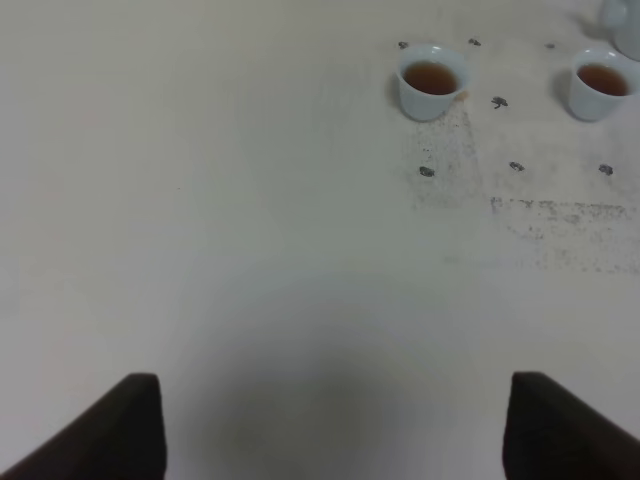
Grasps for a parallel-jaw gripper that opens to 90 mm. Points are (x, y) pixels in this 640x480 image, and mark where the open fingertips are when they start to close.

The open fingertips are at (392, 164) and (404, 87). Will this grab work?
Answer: No

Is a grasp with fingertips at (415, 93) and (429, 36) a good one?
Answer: No

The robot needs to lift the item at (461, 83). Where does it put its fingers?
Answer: [[378, 84], [474, 108]]

